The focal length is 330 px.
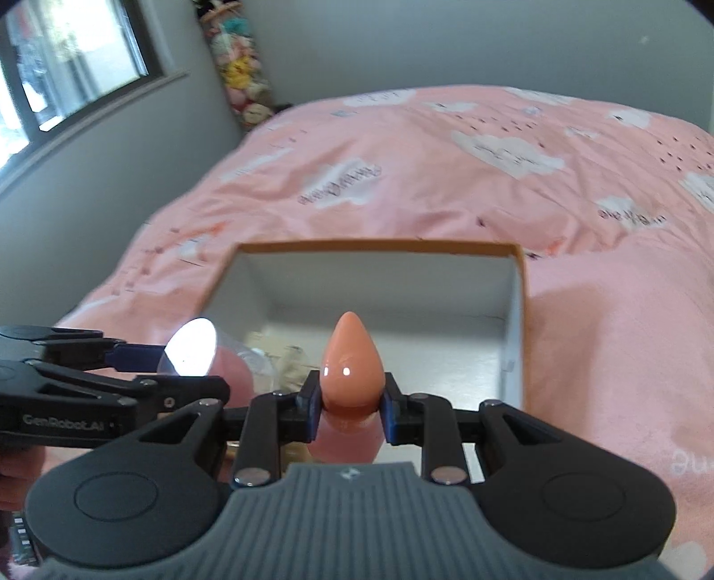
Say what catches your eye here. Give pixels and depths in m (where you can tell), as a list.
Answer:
- cup (192, 348): 0.179 m
- pointed cap (353, 362): 0.123 m
- window (67, 58)

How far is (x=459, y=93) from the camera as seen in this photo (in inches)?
34.42

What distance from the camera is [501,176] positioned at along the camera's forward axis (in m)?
0.487

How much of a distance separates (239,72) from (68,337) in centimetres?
204.8

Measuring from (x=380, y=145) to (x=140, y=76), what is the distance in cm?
167.2

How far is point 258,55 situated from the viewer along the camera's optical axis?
162.1 centimetres

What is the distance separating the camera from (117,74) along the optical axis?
1.188 metres

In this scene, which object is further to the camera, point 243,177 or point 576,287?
point 243,177

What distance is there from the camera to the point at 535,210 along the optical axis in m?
0.428

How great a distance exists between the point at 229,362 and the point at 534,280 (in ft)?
0.928

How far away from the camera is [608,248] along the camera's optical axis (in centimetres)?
36.6

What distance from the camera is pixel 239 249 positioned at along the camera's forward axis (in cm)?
35.4

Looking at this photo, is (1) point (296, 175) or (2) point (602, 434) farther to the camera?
(1) point (296, 175)

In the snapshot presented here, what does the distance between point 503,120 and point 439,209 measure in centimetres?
42.7

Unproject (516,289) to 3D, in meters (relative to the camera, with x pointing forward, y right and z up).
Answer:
(0.265, 0.143, 0.009)

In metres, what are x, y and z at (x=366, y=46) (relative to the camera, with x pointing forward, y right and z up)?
(1.490, 0.085, 1.435)

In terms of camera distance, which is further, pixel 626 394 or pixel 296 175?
pixel 296 175

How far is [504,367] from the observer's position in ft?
0.995
